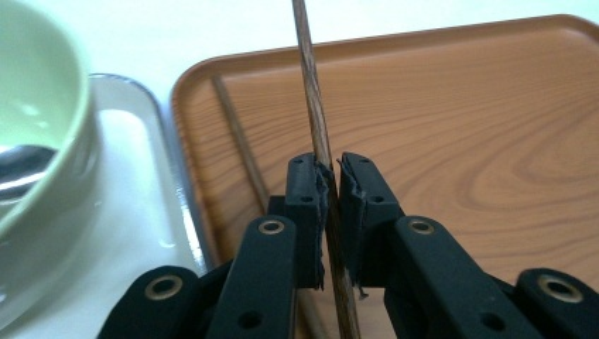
- nearer of the spot at [469, 195] and the spot at [420, 40]: spot at [469, 195]
- farthest of the spot at [543, 120] and the spot at [109, 122]: spot at [543, 120]
- distance from camera to the spot at [249, 147] (millimeters): 157
